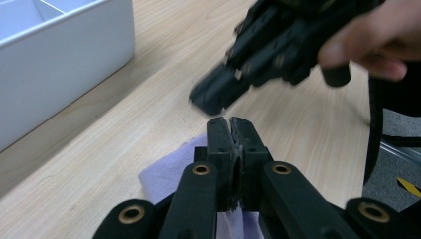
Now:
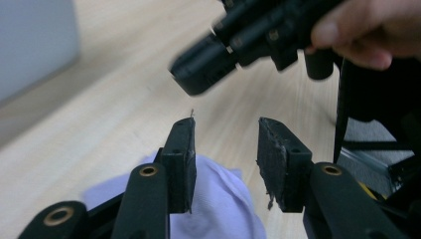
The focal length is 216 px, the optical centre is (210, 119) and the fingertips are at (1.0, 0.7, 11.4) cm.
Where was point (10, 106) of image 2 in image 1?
[86, 97]
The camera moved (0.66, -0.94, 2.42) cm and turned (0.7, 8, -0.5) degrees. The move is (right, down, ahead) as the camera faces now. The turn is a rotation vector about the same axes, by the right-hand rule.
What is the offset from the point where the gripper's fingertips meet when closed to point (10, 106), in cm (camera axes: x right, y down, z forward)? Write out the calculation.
In image 1: (86, 97)
Lens distortion: small
Corrected for the turn = (86, 97) rotated by (-0.7, -8, 0.5) degrees = (43, 96)
Parallax in x = 43 - 10 = 33 px
Pixels from centre = 43 - 210 = -167 px
Depth = (focal length × move right - pixels from centre × move ahead) / parallax = (216 × 0.66 - (-167) × 2.42) / 33 = (142.56 - (-404.14)) / 33 = 546.7 / 33 = 16.6 cm
Right of the camera ≈ -15.5 cm
Down from the camera ≈ -1.1 cm
Offset = (right, down, depth) - fingertips = (-15.5, -1.1, 16.6) - (1.0, 0.7, 11.4) = (-16.5, -1.8, 5.2) cm
Between the fingers? no
